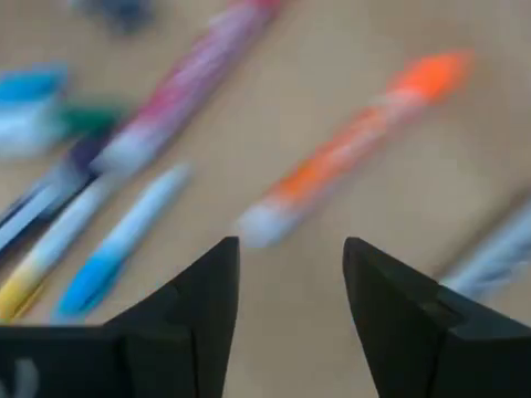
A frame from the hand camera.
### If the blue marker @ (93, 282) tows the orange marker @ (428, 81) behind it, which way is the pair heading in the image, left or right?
left

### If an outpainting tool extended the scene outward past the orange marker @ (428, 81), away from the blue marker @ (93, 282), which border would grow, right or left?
right

